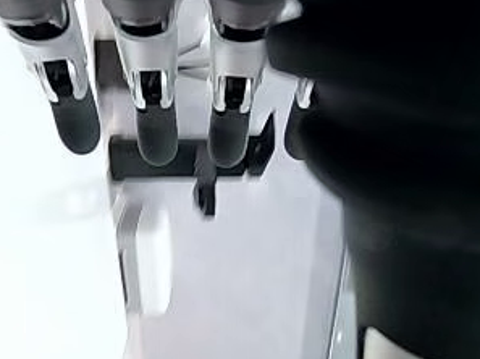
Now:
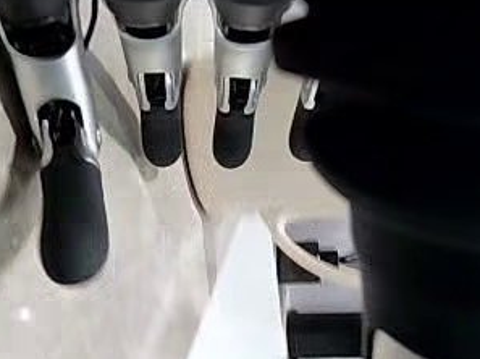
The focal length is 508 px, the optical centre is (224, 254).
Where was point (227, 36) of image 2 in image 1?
on the gripper
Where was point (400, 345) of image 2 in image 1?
on the gripper
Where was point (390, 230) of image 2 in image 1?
on the gripper
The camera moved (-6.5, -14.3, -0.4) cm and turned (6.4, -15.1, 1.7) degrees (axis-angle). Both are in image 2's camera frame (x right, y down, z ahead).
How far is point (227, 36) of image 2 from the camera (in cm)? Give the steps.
Same point in image 1: it moves with the camera, so can't triangulate
Estimated depth ≈ 14.6 cm
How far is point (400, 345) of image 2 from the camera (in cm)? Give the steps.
Same point in image 1: it moves with the camera, so can't triangulate
Estimated depth ≈ 9.3 cm
